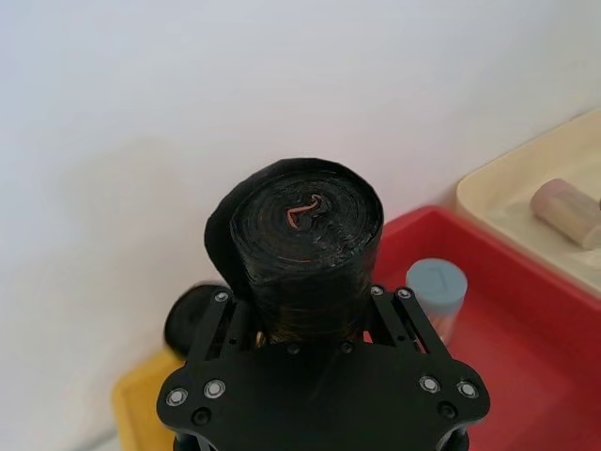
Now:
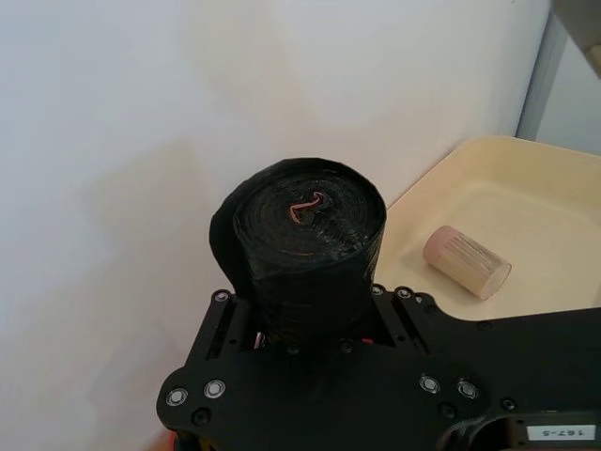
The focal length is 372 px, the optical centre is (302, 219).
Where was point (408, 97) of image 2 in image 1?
[544, 48]
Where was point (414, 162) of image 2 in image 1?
[537, 117]
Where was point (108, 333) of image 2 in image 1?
hidden
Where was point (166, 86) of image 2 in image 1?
out of view
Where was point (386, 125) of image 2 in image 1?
[517, 72]
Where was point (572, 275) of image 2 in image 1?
out of view
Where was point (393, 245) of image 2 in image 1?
[501, 193]
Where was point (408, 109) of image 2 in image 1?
[542, 61]
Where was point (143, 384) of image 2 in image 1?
hidden
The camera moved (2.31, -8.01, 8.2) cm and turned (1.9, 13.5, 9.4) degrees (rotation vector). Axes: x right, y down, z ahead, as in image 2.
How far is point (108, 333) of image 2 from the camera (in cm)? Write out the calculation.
Match in image 1: hidden, so can't triangulate
Depth ≈ 20.5 cm
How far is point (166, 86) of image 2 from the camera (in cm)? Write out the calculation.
Match in image 1: out of view, so can't triangulate
Depth ≈ 18.2 cm
